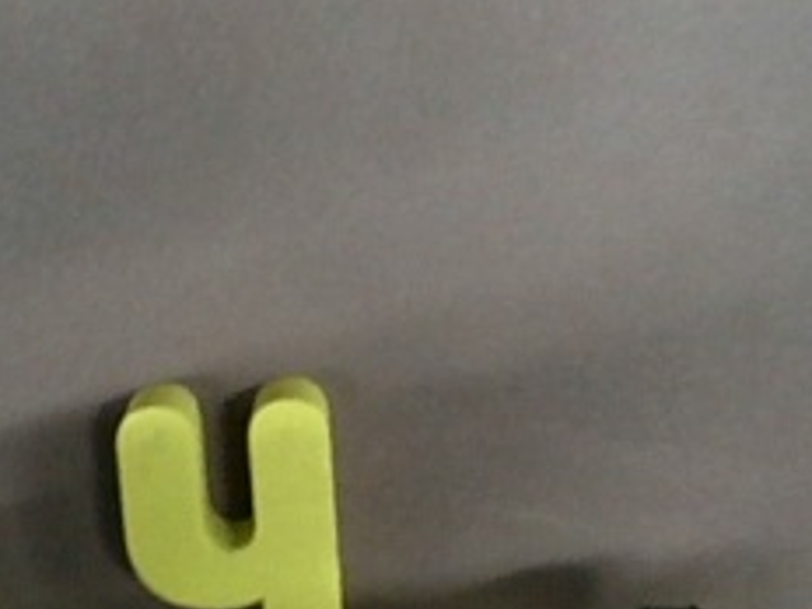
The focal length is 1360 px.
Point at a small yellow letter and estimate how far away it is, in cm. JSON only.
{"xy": [271, 561], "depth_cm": 14.8}
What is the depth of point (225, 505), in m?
0.153
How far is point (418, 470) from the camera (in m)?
0.153
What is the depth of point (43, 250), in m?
0.148
